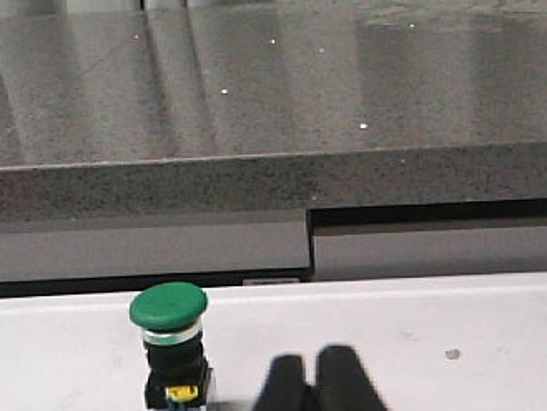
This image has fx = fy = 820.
1. Verify: point (511, 273) has smaller depth from the camera than point (157, 405).
No.
2. Point (210, 267) closer than 40 centimetres to the lens?
No.
3. Work out whether point (426, 311) or point (290, 360) is the more distant one.
Point (426, 311).
4. From this vantage point, how far off is point (122, 193)?
54.2 centimetres.
